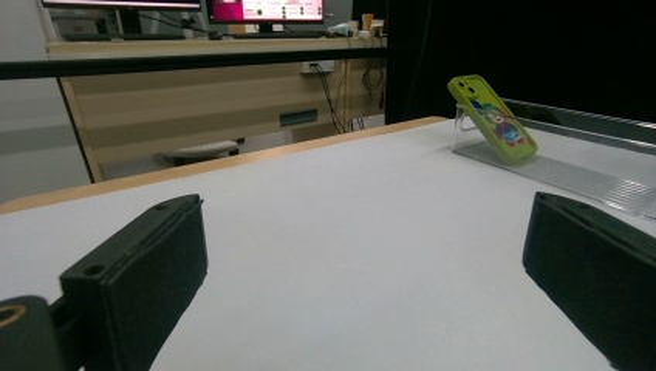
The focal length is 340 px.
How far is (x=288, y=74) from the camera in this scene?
5.136 ft

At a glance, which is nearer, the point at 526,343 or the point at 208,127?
the point at 526,343

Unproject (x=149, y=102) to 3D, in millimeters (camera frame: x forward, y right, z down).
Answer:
(1303, -701, -324)

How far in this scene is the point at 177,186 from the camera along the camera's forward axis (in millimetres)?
408

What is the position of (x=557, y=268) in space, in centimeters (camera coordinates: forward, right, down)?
(7.9, 5.5, 2.0)

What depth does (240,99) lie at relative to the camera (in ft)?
4.90

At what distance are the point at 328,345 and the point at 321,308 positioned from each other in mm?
31

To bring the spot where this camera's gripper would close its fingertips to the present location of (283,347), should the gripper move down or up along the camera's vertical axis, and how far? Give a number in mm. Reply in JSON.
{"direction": "down", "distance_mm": 90}

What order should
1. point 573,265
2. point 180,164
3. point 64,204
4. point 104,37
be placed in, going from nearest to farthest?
1. point 573,265
2. point 64,204
3. point 104,37
4. point 180,164

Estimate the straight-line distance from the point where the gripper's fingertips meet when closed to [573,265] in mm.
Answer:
61

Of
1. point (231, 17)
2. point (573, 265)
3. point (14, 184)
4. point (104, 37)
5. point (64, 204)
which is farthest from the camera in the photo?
point (231, 17)

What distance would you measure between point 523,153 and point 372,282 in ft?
1.06

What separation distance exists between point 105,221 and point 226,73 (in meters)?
1.22

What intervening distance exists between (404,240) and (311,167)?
0.20 metres

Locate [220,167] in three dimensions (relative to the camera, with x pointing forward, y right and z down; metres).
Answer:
(0.508, -0.164, -0.027)

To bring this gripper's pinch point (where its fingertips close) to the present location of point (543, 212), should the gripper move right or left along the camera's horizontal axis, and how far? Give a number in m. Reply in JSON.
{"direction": "right", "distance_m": 0.044}

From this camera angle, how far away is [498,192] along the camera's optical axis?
39.3 cm

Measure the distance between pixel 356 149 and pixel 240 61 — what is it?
0.75m

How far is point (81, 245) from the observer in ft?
0.97

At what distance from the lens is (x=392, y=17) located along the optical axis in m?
1.54

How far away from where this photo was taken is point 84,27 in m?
2.91

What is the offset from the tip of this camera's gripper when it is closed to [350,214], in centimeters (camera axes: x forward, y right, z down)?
(23.3, 1.3, 2.2)

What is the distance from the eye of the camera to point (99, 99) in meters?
1.21

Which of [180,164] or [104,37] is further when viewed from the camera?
[180,164]

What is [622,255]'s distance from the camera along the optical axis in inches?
2.54

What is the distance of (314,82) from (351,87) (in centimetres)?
22.8
